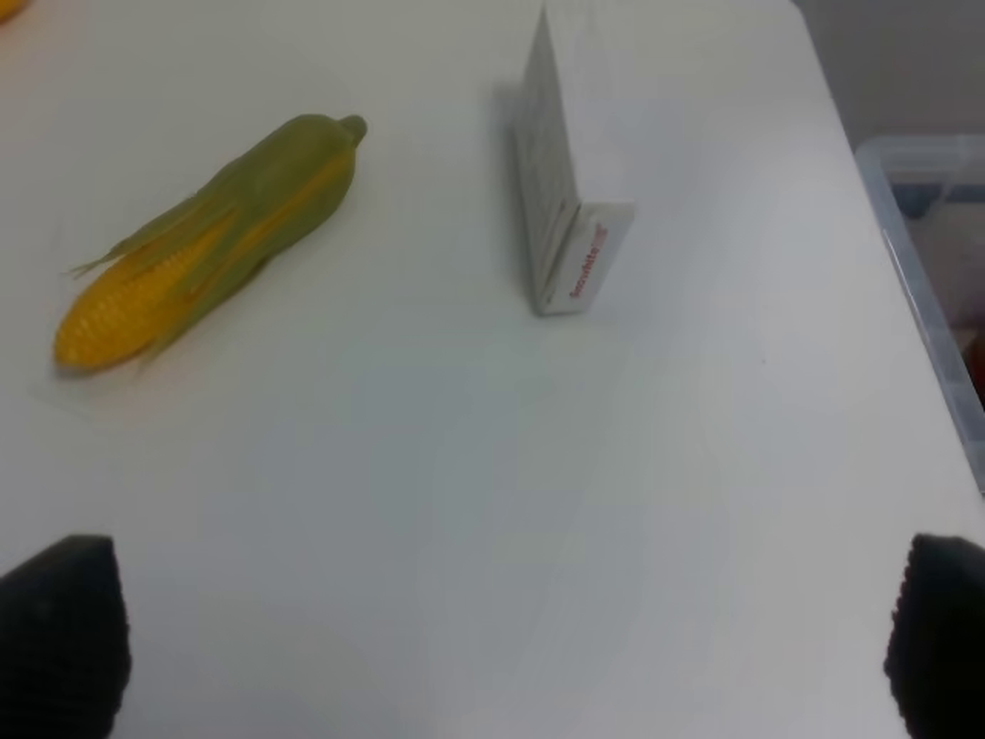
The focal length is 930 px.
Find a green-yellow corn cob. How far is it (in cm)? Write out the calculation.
Position in the image: (208, 230)
Edge pixels: (54, 357), (362, 138)
Size in the image = √((362 − 54)² + (357 − 138)²) = 378 px
Real size ≈ 19.5 cm
Distance = focal length × real size / size in the image = 930 × 19.5 / 378 = 48.0 cm
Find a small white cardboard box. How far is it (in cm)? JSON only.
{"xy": [567, 199], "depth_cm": 43.8}
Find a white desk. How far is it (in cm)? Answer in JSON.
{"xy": [460, 508], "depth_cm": 41.5}
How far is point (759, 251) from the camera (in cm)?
51.7
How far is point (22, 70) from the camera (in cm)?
56.3
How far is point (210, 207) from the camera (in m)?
0.448
